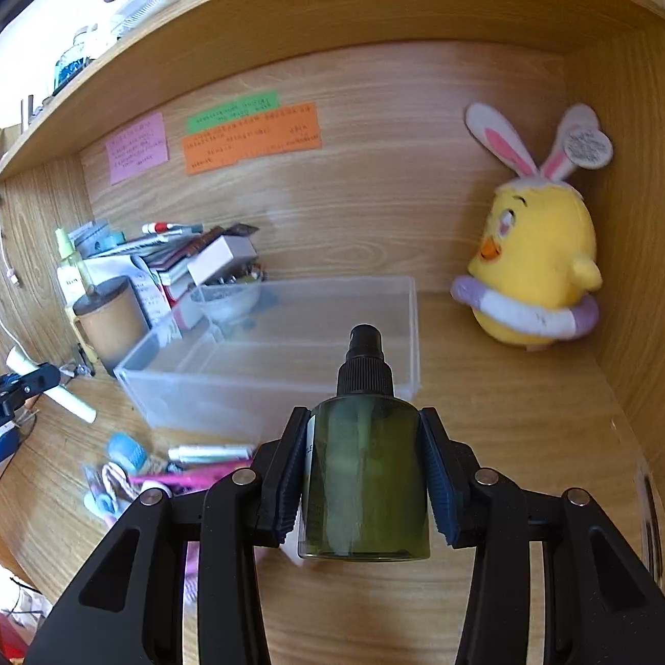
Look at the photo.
**Question:** Ignore everything else; how wide is the green bottle at (366, 492)? I need it in millimeters.
**Answer:** 35

**Question:** Which one is farther, camera-wise: the green bottle at (366, 492) or the yellow plush chick at (534, 271)?
**Answer:** yellow plush chick

